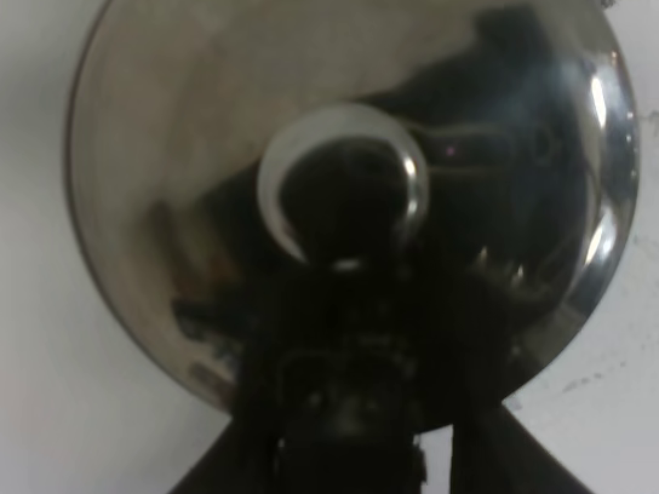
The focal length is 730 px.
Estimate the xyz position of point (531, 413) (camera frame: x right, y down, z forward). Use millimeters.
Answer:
(44, 36, 160)

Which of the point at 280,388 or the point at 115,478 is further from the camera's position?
the point at 115,478

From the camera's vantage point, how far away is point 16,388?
16.8cm

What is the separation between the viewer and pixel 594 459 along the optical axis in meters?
0.160

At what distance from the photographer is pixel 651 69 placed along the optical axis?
0.149 m

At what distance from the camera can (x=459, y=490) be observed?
12.3 cm

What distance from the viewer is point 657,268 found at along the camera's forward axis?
0.507ft

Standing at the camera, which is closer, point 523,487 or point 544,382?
point 523,487

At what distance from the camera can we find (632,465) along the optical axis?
0.523 feet

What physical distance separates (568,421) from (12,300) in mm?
124

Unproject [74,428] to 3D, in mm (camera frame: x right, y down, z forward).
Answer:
(-57, 40, 168)

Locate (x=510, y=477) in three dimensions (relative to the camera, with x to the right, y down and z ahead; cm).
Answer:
(2.3, 3.0, 9.4)

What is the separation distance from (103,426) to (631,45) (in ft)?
0.458

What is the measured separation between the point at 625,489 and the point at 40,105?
151mm

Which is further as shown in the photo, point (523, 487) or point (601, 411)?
point (601, 411)

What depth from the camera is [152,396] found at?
0.165 metres

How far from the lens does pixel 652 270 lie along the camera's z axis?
0.155 metres

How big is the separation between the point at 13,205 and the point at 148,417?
0.180ft

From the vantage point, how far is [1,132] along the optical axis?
6.37 inches

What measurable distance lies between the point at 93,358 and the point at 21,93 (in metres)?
0.059
